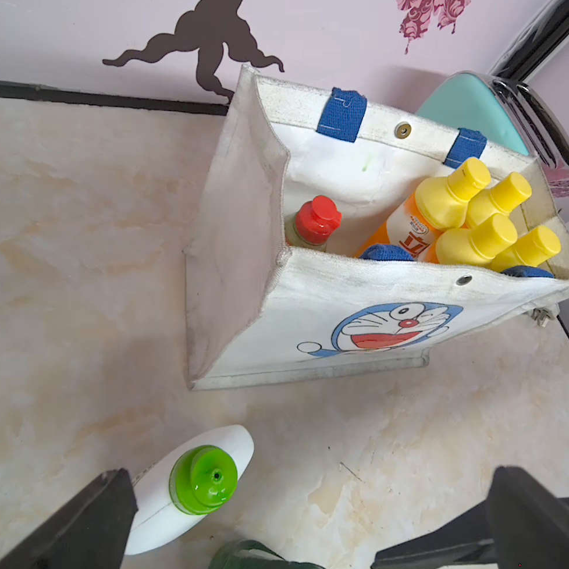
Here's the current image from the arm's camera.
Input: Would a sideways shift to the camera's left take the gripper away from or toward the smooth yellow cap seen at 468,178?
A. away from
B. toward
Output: A
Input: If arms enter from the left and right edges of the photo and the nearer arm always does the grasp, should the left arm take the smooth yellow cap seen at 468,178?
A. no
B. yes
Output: A
